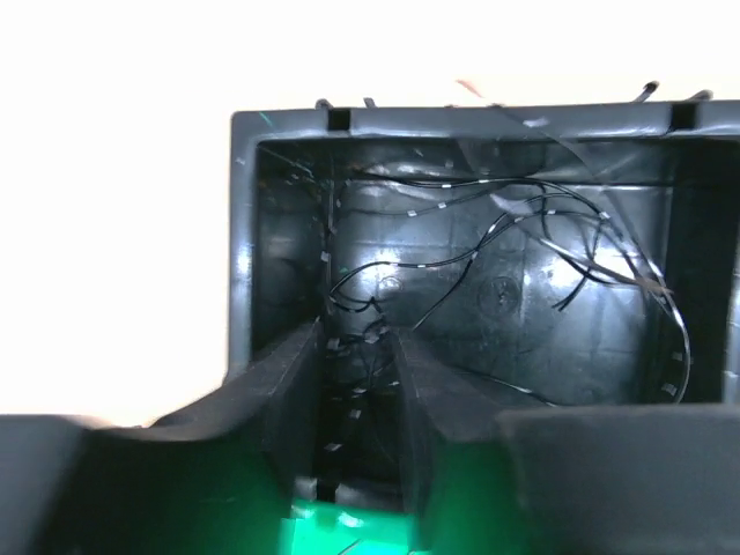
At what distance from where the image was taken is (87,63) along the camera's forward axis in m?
0.231

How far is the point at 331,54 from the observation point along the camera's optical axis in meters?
0.207

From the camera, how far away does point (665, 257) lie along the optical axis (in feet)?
0.604

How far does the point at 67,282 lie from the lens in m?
0.244

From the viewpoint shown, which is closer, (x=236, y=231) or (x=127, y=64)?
(x=236, y=231)

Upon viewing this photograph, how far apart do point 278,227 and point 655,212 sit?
6.00 inches

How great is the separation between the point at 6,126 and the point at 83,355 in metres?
0.131

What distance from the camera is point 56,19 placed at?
232mm

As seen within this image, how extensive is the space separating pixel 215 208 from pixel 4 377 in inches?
6.54

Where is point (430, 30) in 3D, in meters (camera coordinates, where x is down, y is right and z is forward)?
(-0.112, 0.025, 0.198)

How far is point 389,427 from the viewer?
0.205m

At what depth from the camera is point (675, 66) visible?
181 millimetres

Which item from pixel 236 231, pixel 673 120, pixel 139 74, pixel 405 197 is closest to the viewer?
pixel 673 120

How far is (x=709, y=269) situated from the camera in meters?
0.159

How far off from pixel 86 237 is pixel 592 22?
0.866 ft

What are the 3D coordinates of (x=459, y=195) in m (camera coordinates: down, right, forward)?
(-0.039, 0.038, 0.198)

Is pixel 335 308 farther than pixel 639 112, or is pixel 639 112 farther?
pixel 335 308

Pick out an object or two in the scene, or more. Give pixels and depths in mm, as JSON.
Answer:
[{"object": "black bin", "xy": [463, 118], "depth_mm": 125}]
